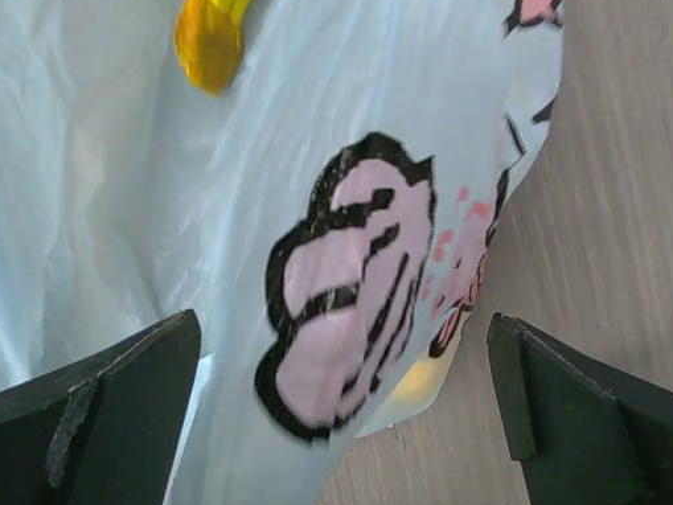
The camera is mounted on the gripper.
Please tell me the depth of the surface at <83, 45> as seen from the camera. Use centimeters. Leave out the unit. 30.8
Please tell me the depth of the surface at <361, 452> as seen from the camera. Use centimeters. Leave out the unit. 29.3
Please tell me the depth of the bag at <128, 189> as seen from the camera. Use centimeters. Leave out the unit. 30.6
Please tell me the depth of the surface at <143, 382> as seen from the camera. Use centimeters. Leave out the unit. 11.3
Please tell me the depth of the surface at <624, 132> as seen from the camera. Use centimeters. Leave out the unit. 28.0
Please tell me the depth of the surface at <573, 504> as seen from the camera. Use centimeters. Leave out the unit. 9.7
